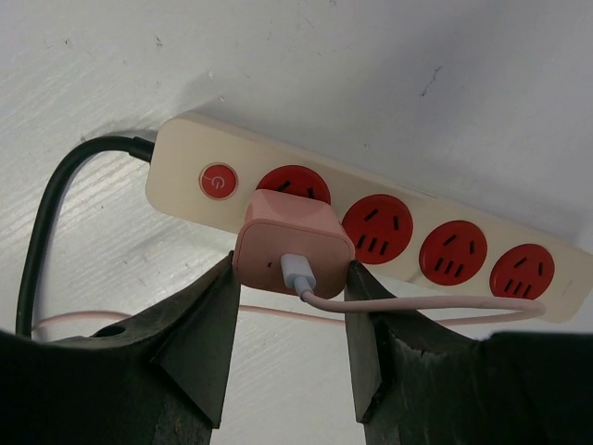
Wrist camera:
From this vantage point, how far off is the cream power strip located at (414, 215) in inches? Just the number.
7.1

does the pink plug located at (291, 238) sit further than 2.2 inches away from the lens
True or false?
true

What is the distance between the camera and pixel (118, 276) in inches? Just the number.
8.0

Pixel (561, 55) — depth in inches? Just the number.
7.6

Which is the closer of the two, pixel (179, 306) or pixel (454, 95)?
pixel (179, 306)

From the camera, how far is pixel (528, 160) in inches? Just the number.
8.3

